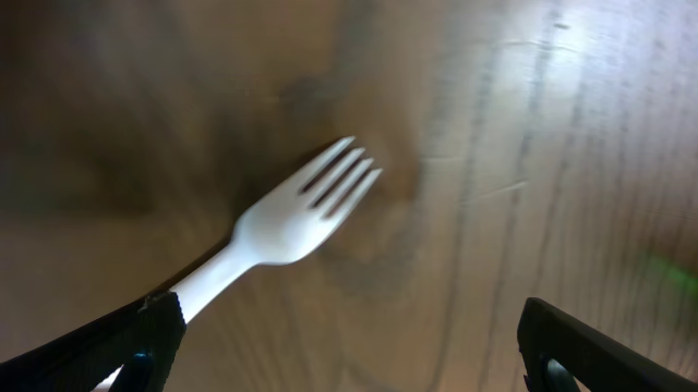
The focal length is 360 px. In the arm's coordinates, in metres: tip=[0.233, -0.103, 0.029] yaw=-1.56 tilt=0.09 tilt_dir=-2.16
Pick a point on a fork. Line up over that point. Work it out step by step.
Fork: at (289, 222)
Spot straight below the gripper: (337, 234)
Offset right in the image ≈ -0.017 m
Offset up in the image ≈ 0.009 m
Image right, in the arm's axes = (cos(yaw), sin(yaw)) = (cos(-1.56), sin(-1.56)) = (0.011, -1.000)
Image up, in the arm's axes = (-sin(yaw), cos(yaw)) = (1.000, 0.011)
Move = offset right * image right + offset up * image up = -0.017 * (0.011, -1.000) + 0.009 * (1.000, 0.011) = (0.009, 0.017) m
Goal = tip + move = (0.233, -0.103) + (0.009, 0.017) = (0.242, -0.086) m
Length of the move = sqrt(0.009^2 + 0.017^2) = 0.019 m
Lined up before moving (within 0.02 m)? 0.019 < 0.02, so yes
